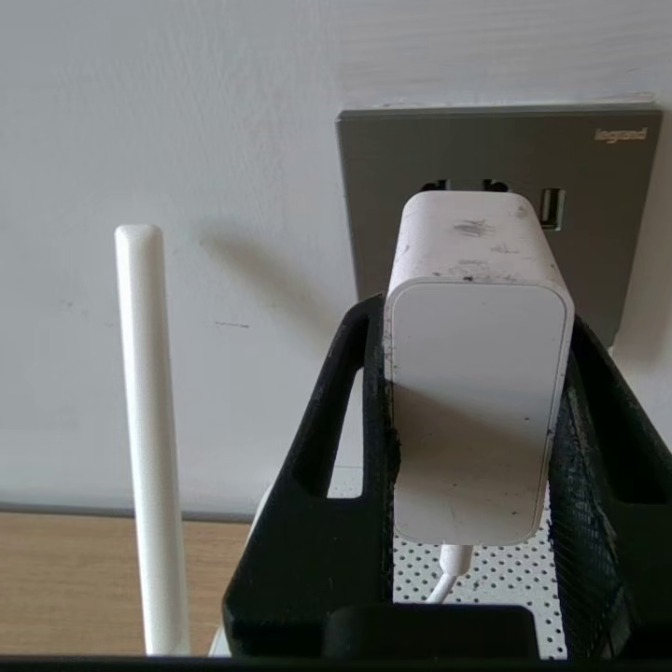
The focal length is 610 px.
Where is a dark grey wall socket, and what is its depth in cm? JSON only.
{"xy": [565, 155], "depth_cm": 15.5}
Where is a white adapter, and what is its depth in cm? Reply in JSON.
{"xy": [478, 301], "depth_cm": 9.4}
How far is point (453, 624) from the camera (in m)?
0.06
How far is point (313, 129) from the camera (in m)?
0.17
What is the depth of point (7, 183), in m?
0.19
